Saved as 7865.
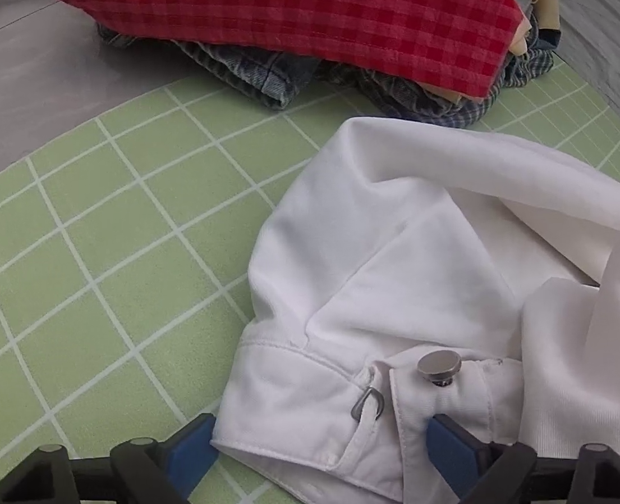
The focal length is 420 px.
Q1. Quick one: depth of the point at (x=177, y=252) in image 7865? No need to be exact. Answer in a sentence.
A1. The depth is 188 millimeters.

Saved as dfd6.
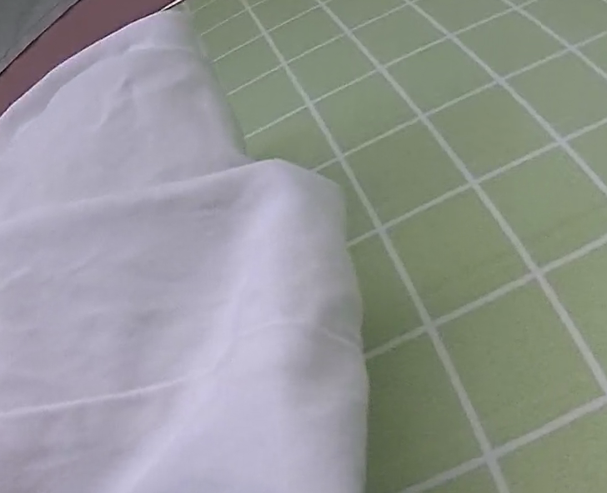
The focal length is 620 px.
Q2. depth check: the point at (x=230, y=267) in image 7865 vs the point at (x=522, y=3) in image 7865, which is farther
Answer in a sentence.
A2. The point at (x=522, y=3) in image 7865 is more distant.

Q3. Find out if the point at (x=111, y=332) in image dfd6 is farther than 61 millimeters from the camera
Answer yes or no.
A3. yes

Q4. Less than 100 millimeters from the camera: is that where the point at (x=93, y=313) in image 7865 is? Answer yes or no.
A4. no

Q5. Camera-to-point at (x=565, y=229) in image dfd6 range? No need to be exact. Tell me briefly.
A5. Around 190 millimeters.

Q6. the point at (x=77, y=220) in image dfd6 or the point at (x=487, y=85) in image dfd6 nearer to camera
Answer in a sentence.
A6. I'd say the point at (x=77, y=220) in image dfd6.

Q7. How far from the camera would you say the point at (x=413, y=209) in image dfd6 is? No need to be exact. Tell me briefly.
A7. 222 millimeters or so.

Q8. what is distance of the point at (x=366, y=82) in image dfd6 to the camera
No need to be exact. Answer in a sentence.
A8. The depth is 283 millimeters.

